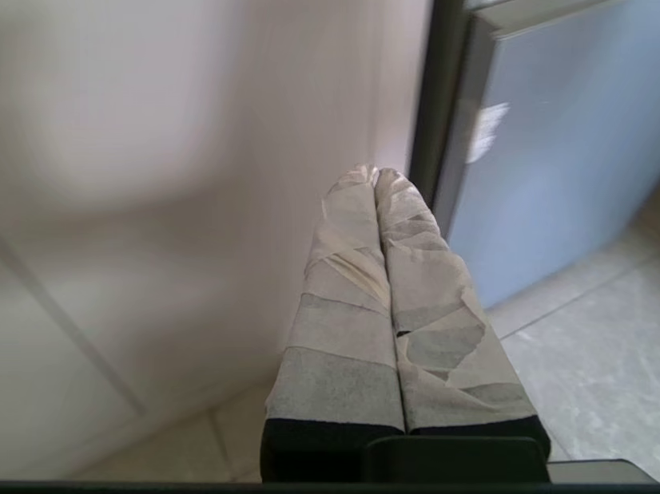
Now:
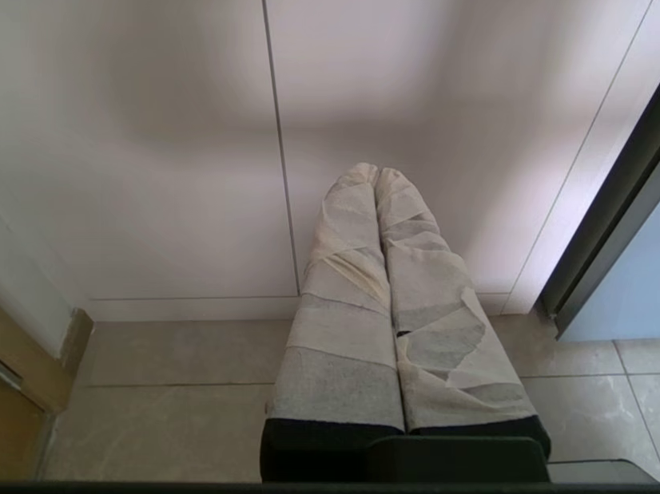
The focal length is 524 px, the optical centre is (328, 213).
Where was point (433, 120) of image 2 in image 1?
[209, 202]
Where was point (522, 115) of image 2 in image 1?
[300, 166]
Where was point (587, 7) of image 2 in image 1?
[320, 51]
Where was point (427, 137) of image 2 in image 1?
[211, 219]
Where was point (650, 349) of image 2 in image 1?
[498, 312]
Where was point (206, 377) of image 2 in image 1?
out of view
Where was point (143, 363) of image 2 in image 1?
out of view
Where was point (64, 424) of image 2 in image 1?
out of view
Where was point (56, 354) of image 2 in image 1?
out of view
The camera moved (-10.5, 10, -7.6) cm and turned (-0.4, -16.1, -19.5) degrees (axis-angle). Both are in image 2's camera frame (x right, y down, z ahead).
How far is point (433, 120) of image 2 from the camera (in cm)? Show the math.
Match in image 1: (209, 202)
Lens distortion: small
Without the rotation = (209, 202) rotated by (0.4, 16.1, 19.5) degrees = (366, 185)
Shift in x = 366 - 433 = -67 px
Pixels from centre = 366 - 328 = 38 px
Depth = (focal length * move right - pixels from centre * move ahead) / shift = (524 * (-10.5) - 38 * (-7.6)) / (-67) = (-5502 - (-288.8)) / (-67) = -5213.2 / (-67) = 77.8 cm
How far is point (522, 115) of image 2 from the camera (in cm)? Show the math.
Match in image 1: (300, 166)
Lens distortion: small
Without the rotation = (300, 166) rotated by (0.4, 16.1, 19.5) degrees = (465, 180)
Shift in y = 180 - 115 = 65 px
Pixels from centre = 180 - 213 = -33 px
Depth = (focal length * move down - pixels from centre * move ahead) / shift = (524 * 10 - (-33) * (-7.6)) / 65 = (5240 - 250.8) / 65 = 4989.2 / 65 = 76.8 cm
